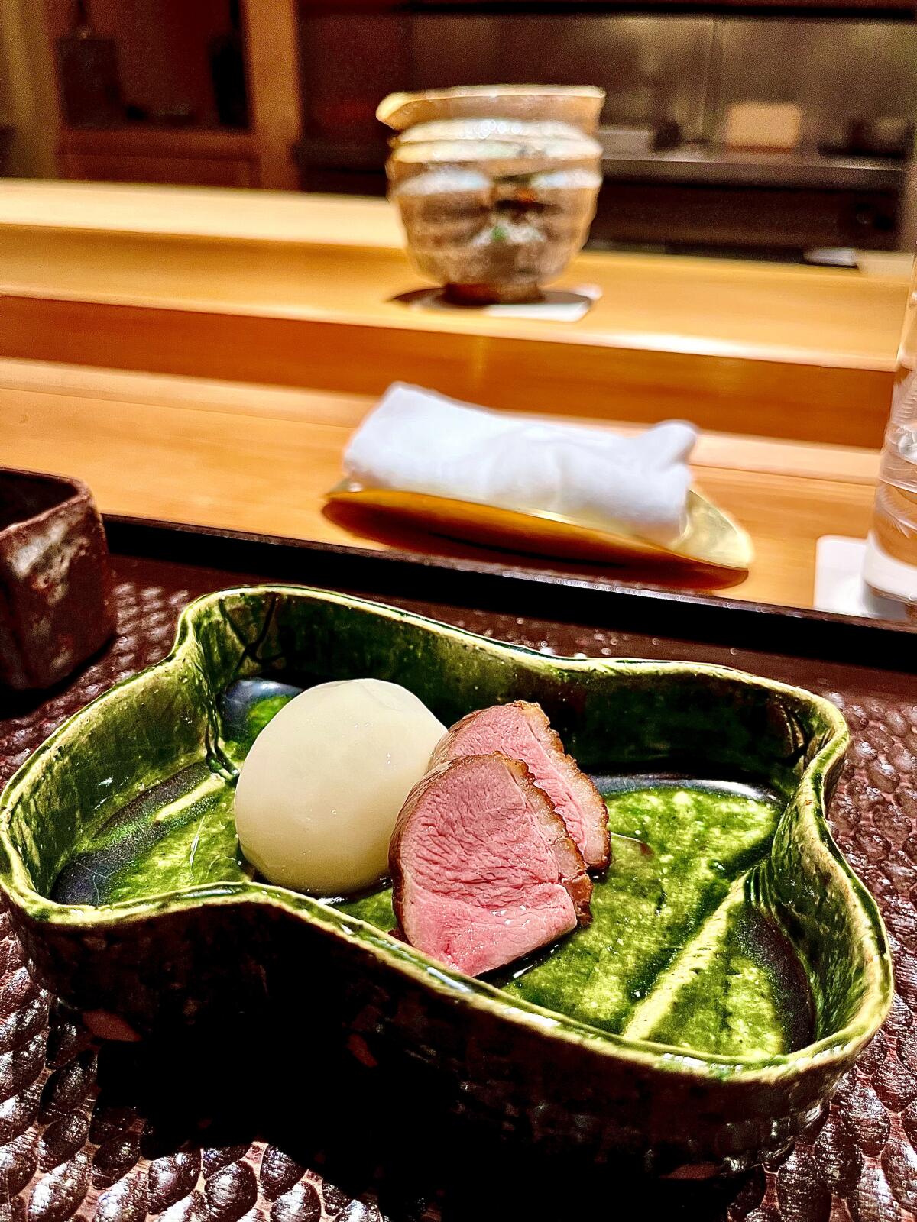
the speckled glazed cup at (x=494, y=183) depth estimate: 60.6 cm.
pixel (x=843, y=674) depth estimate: 44.9 cm.
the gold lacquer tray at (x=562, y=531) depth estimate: 52.3 cm.
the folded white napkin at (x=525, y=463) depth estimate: 53.1 cm.
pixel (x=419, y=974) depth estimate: 29.9 cm.
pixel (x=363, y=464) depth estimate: 55.9 cm.
